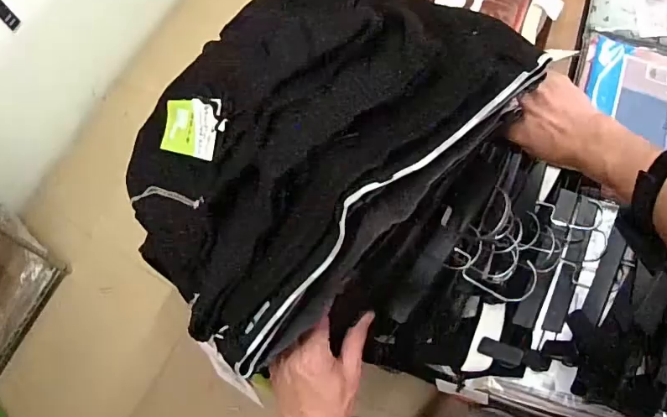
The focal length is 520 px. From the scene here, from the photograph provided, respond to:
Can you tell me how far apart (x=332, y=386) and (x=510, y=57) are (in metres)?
0.323

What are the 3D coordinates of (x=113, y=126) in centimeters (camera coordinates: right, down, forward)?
(-88.4, -30.8, 192.5)

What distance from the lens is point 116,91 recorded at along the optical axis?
1980 millimetres

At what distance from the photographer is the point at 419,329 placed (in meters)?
0.621

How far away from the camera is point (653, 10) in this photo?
779mm

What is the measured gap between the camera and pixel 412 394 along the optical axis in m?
1.321

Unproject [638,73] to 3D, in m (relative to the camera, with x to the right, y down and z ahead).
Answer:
(0.529, -0.200, 0.751)

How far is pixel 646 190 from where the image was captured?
0.377m

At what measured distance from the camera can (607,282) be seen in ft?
1.952

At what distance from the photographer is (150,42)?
206.3 cm

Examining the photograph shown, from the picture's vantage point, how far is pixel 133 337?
1.712 m

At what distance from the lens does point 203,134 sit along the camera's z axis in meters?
0.611

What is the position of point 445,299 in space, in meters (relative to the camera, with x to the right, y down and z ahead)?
(0.136, 0.114, 0.616)

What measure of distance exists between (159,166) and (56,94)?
1.352 metres
